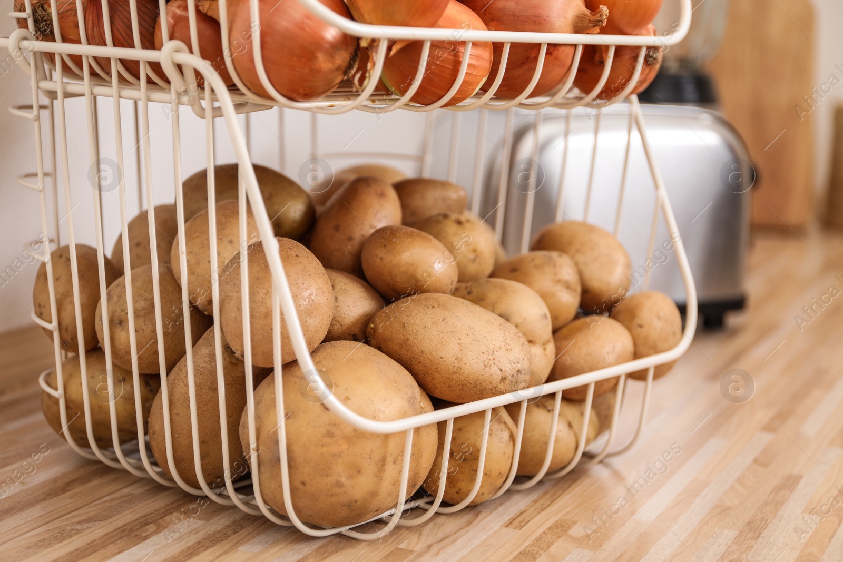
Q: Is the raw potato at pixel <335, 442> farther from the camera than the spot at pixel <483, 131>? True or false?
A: False.
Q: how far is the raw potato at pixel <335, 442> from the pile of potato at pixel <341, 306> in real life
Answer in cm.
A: Estimated: 8.0 cm.
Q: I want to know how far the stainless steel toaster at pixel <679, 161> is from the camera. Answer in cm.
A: 90.9 cm or so.
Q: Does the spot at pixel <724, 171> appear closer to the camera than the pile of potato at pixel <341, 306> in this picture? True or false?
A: False.
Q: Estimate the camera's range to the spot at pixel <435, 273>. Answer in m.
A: Looks like 0.609 m.
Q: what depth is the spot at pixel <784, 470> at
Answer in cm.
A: About 67.1 cm.
